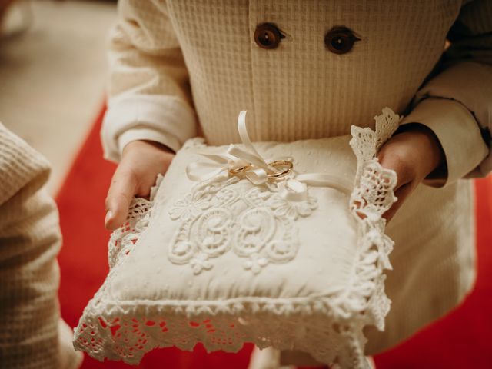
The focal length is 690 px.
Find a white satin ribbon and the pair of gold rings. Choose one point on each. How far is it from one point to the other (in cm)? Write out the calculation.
White satin ribbon: pixel (260, 169), depth ≈ 50.8 cm
Pair of gold rings: pixel (273, 164), depth ≈ 52.0 cm
Offset in the image plane ≈ 1.1 cm
Depth offset = 52.0 - 50.8 = 1.2 cm
Straight-line distance = sqrt(offset in the image plane^2 + depth offset^2) = sqrt(1.1^2 + 1.2^2) = 1.6 cm
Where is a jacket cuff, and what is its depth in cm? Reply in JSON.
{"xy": [146, 122], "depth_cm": 60.7}
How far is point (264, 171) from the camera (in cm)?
50.5
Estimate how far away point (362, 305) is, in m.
0.43
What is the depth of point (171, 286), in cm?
46.6
